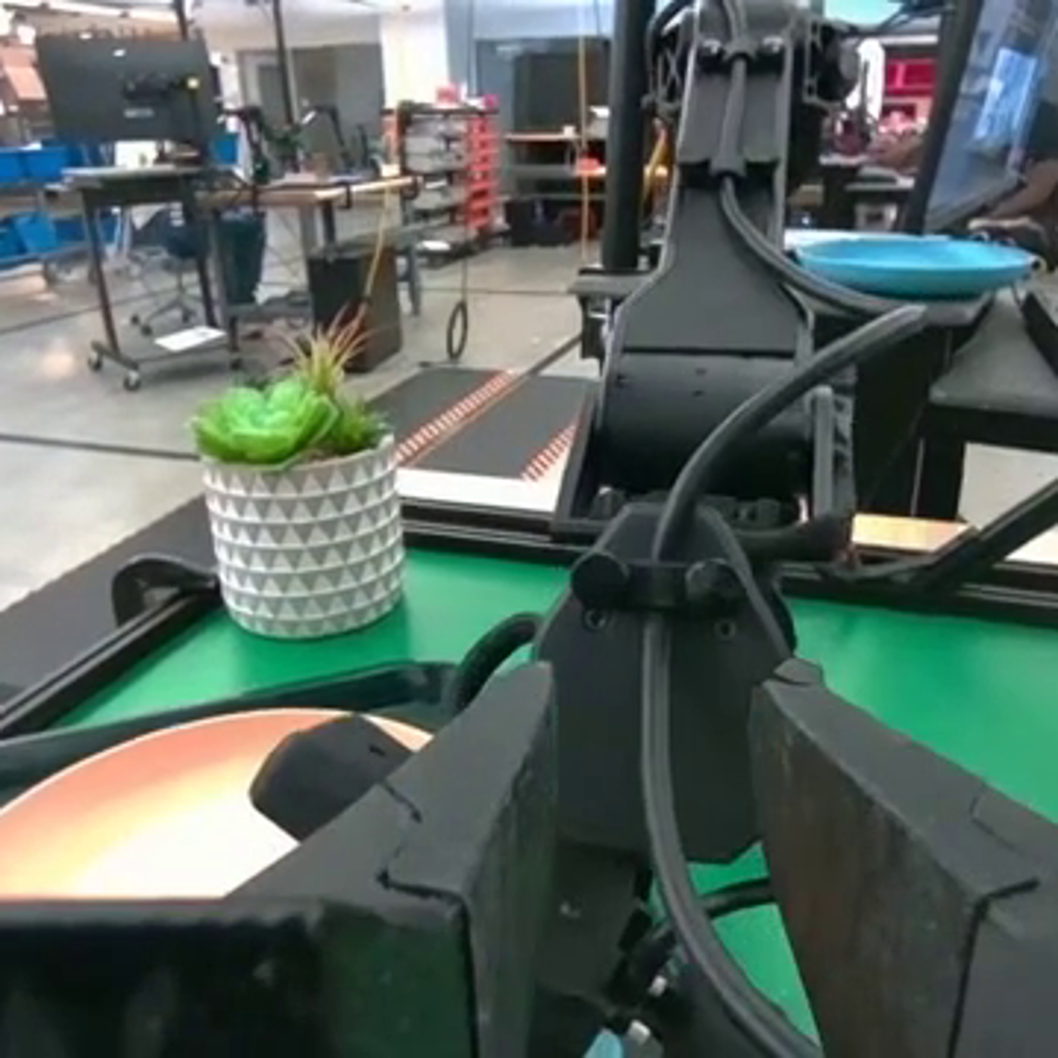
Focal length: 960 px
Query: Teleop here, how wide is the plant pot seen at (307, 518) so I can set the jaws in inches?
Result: 5.0
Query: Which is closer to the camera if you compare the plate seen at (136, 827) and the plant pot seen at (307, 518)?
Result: plate
